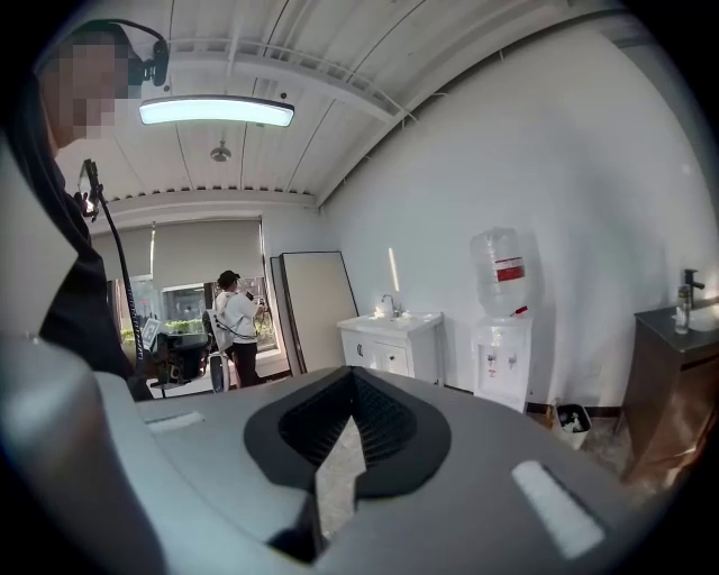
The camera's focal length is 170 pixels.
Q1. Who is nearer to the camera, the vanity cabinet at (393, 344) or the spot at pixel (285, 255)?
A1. vanity cabinet at (393, 344)

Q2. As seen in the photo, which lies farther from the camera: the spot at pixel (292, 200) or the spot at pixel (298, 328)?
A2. spot at pixel (292, 200)

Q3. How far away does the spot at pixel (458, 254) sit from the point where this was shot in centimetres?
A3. 128

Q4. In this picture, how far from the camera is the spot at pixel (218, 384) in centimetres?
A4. 133

